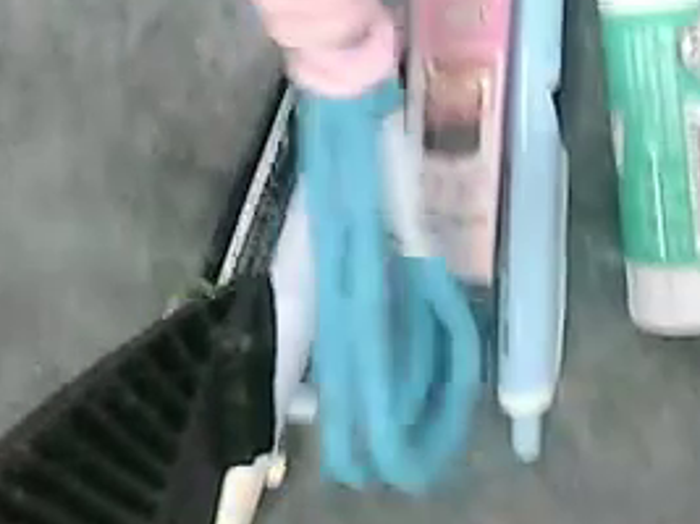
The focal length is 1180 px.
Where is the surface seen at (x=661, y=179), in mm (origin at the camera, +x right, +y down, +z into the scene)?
(55, -14, 205)

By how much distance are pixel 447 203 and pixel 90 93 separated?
66mm

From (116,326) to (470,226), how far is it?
0.221 ft

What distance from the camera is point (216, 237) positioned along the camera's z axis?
8.51 inches

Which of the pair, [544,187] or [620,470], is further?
[620,470]

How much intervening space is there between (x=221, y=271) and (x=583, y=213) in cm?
6.8

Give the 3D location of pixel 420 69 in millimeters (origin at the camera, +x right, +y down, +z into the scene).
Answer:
(12, -32, 197)

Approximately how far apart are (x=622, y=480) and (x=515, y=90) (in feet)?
0.272

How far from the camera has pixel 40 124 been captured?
0.209 m

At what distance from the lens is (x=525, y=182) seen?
209 mm

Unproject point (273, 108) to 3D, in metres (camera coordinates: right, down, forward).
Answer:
(-0.014, -0.028, 0.212)

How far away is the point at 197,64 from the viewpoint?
20.8 cm

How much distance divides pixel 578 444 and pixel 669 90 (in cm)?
7.3

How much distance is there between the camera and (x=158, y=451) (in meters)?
0.107

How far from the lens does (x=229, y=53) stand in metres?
0.208

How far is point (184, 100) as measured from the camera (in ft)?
0.689

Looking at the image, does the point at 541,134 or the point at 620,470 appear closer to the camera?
the point at 541,134

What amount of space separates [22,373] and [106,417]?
0.118 metres

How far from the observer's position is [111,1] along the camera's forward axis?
0.668 ft

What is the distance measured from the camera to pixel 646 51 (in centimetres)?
19.9

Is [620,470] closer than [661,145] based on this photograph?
No
